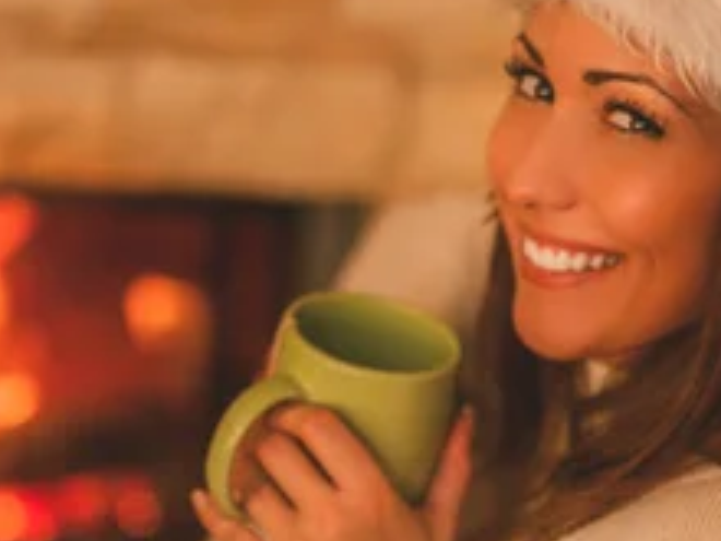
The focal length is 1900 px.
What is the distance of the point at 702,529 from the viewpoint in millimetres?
1016

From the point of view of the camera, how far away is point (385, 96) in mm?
1764

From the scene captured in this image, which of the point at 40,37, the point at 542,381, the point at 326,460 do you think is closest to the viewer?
the point at 326,460

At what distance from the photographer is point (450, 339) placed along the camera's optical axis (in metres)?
1.17

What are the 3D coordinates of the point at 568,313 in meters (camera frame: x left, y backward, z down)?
(-0.12, -1.12, 0.03)

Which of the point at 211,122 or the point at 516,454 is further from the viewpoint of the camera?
the point at 211,122

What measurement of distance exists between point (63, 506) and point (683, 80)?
1.26 m

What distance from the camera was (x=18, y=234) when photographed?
206 cm

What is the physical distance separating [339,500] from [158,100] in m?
0.76

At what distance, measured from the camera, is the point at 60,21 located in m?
1.72

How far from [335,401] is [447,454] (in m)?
0.09

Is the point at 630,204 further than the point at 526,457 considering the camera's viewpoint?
No

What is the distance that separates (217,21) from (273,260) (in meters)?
0.37

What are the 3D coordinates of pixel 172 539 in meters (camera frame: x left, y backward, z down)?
(0.22, -2.17, 0.31)

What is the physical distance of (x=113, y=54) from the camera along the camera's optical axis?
1.73 metres

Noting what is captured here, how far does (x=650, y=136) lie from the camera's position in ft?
3.55

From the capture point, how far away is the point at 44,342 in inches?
82.8

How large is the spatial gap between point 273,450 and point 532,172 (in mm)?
216

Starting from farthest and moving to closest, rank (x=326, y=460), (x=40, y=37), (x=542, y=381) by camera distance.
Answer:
(x=40, y=37), (x=542, y=381), (x=326, y=460)

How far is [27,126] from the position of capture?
174cm

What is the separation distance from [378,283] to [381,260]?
0.02 meters

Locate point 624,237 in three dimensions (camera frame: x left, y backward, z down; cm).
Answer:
(-15, -108, -2)
